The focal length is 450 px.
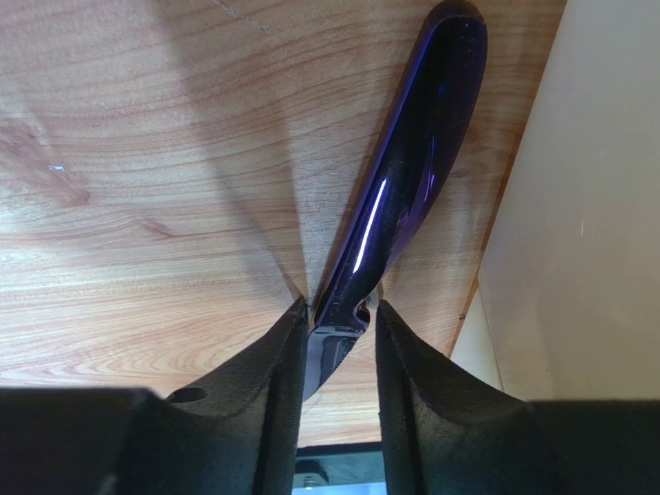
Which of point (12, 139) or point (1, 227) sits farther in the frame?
point (1, 227)

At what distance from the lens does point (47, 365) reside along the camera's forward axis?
18.7cm

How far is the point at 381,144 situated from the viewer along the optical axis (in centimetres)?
9.3

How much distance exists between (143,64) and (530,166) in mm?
77

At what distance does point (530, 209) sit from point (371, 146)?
0.037 m

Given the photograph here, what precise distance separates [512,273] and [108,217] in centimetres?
10.0

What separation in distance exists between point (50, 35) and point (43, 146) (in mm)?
27

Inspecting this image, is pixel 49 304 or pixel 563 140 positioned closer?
pixel 563 140

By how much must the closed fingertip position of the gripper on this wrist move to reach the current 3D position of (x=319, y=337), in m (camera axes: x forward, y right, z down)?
(0.005, -0.008, 0.010)

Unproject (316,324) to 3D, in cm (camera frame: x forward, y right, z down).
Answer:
(14.8, -0.4, 2.6)

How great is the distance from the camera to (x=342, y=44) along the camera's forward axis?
0.077 metres

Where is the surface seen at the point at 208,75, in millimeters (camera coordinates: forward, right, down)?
(81, -22, -31)

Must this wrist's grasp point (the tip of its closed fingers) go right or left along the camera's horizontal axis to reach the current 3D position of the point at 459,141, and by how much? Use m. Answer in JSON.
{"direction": "right", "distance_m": 0.023}

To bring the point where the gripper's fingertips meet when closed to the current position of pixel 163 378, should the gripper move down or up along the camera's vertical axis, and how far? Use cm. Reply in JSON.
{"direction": "down", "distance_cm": 3.9}

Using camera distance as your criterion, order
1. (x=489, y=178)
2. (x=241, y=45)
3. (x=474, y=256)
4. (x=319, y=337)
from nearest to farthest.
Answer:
(x=241, y=45), (x=489, y=178), (x=474, y=256), (x=319, y=337)

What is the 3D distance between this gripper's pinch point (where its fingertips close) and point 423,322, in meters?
0.035

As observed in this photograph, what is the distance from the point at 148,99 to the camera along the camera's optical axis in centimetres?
8.5

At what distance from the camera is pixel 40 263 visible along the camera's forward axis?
0.417 ft

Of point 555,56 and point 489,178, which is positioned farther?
point 489,178

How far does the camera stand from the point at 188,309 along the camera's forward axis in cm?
15.1

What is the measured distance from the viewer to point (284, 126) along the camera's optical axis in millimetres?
90

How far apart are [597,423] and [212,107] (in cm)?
8.0

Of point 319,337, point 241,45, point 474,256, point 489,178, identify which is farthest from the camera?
point 319,337

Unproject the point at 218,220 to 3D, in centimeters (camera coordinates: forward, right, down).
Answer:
(11.4, -2.8, -0.7)

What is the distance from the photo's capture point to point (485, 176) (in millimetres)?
103

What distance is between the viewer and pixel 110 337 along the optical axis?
0.167 meters

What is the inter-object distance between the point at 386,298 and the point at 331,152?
2.63 inches
